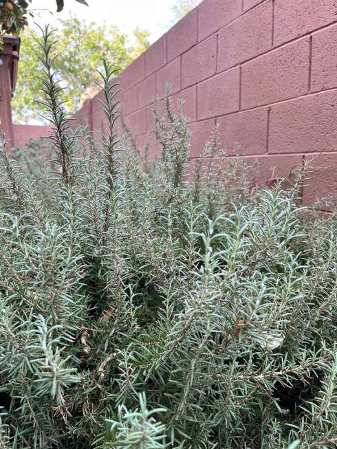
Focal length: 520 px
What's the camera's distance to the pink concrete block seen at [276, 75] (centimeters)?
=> In this image, the depth of the pink concrete block seen at [276, 75] is roughly 205.5 centimeters.
